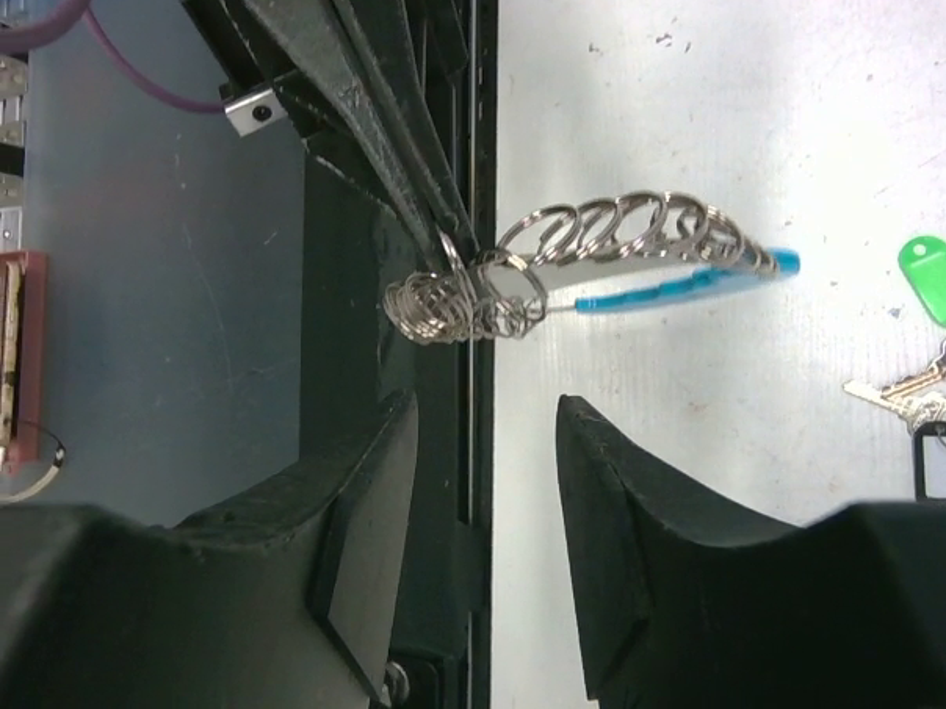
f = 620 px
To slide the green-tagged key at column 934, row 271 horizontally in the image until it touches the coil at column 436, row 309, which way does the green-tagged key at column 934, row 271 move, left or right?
Left

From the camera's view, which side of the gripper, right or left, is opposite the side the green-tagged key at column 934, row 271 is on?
Left

